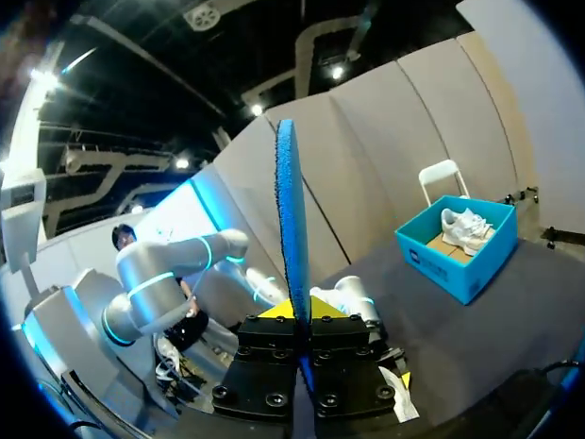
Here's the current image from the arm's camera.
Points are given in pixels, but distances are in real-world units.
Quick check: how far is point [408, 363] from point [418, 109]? Approximately 2033 millimeters.
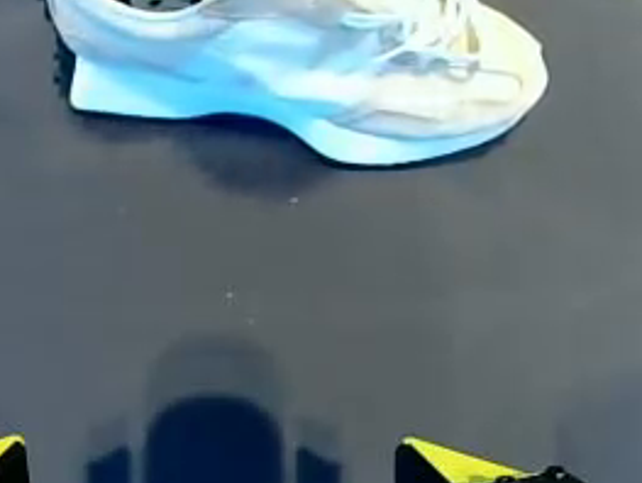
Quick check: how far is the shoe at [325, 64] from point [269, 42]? Approximately 30 millimeters.
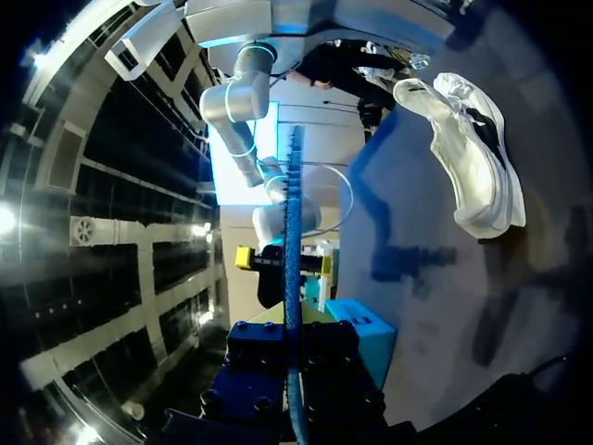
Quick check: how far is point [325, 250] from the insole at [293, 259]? Approximately 1906 millimeters.
